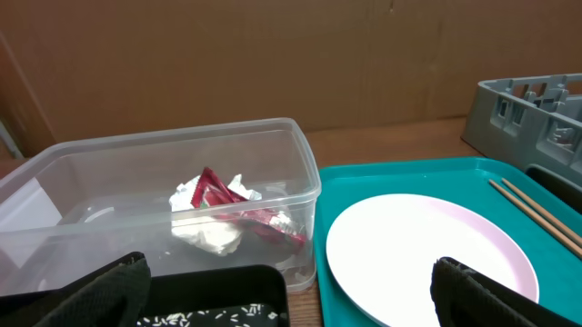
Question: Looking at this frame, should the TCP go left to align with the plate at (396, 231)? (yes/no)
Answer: No

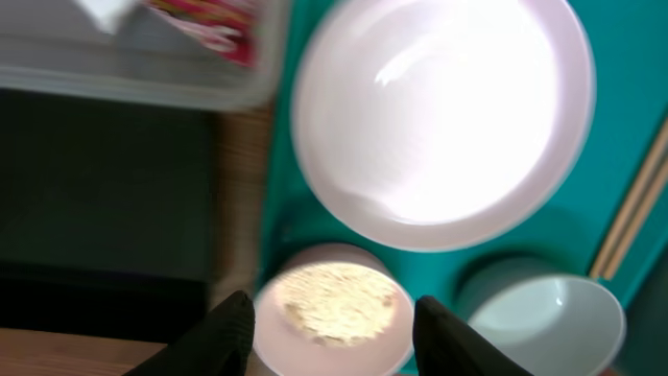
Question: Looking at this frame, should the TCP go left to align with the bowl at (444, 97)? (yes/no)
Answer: No

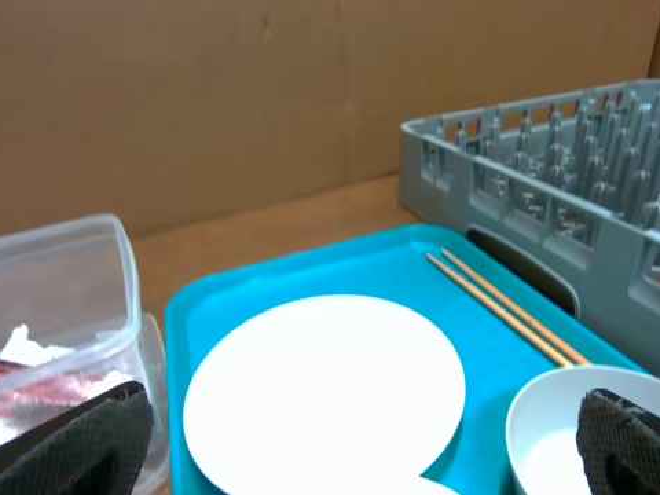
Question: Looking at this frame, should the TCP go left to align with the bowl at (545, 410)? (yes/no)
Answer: No

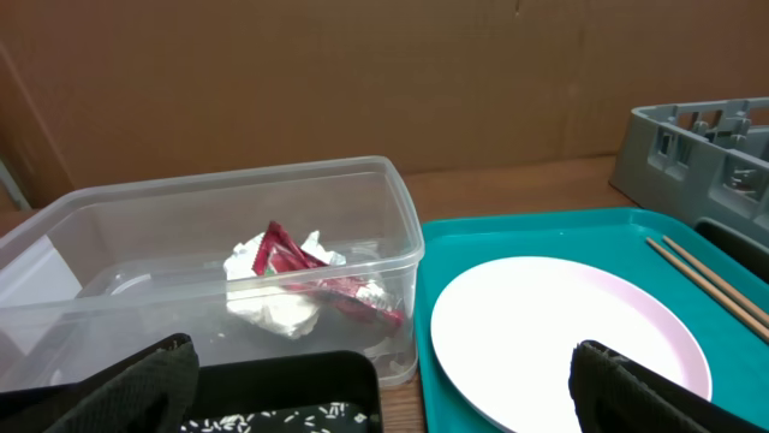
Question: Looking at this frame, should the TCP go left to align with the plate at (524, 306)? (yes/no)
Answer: No

